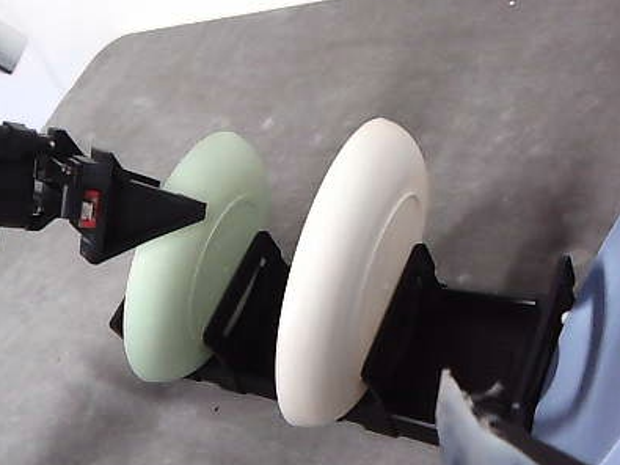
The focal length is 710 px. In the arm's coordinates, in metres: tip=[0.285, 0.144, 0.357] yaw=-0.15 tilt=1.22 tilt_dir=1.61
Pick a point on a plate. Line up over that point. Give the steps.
Plate: at (184, 269)
Where the gripper would land: below the image
Gap right in the image ≈ -0.109 m
Gap up in the image ≈ 0.261 m
Image right, in the arm's axes = (cos(yaw), sin(yaw)) = (cos(-0.15), sin(-0.15)) = (0.989, -0.149)
Image up, in the arm's axes = (-sin(yaw), cos(yaw)) = (0.149, 0.989)
Move = gap right × image right + gap up × image up = -0.109 × (0.989, -0.149) + 0.261 × (0.149, 0.989) = (-0.069, 0.274) m
Goal = tip + move = (0.285, 0.144) + (-0.069, 0.274) = (0.216, 0.418) m
Length of the move = √((-0.069)² + 0.274²) = 0.283 m
Lined up before the move (within 0.02 m)? 0.283 ≥ 0.02, so no
